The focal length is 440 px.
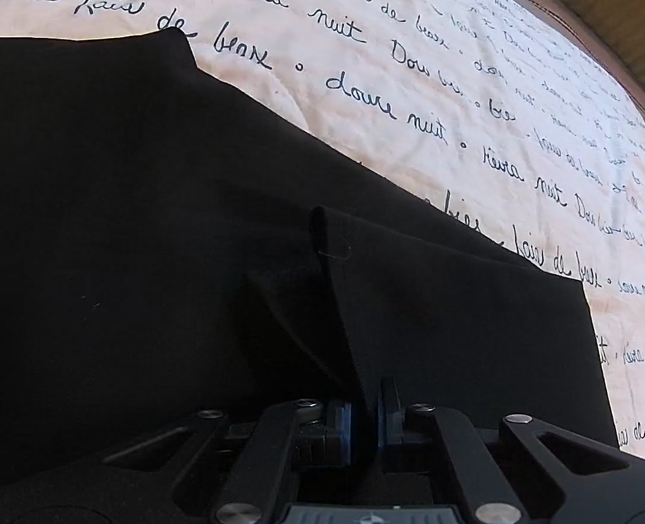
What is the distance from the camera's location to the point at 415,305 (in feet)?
0.599

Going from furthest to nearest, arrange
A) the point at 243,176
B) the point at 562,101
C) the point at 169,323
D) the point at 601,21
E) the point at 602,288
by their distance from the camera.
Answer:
the point at 601,21 → the point at 562,101 → the point at 602,288 → the point at 243,176 → the point at 169,323

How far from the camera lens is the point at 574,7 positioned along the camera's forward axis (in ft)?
4.004

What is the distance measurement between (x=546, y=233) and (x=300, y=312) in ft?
0.797

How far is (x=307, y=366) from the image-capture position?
0.510 ft

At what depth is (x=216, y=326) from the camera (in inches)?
5.90

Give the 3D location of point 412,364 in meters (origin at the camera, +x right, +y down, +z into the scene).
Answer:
(0.035, 0.041, 0.170)

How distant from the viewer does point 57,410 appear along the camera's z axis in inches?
4.38

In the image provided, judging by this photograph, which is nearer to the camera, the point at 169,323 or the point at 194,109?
the point at 169,323

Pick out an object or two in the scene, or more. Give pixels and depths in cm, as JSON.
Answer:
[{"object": "bed", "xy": [494, 80], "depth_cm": 38.3}, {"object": "black pants", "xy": [109, 217], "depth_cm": 14.0}]

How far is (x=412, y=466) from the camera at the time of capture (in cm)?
9.3

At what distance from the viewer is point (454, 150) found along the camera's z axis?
0.293m

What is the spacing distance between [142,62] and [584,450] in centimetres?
21.5

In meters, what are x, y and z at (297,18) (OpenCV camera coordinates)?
(-0.021, -0.168, 0.271)

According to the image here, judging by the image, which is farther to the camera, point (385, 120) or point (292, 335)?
point (385, 120)

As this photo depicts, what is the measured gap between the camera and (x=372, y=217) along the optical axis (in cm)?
20.2

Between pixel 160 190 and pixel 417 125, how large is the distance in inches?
7.51

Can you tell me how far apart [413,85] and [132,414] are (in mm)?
284
